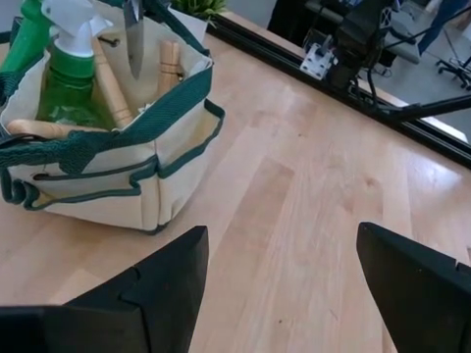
- the green spray bottle at 68,73 separation from fingertips (mm): 228
- the metal blade at 134,39 L/R of the gripper: left
- Up/down (gripper camera) from the tool axis to the metal blade at 134,39: up
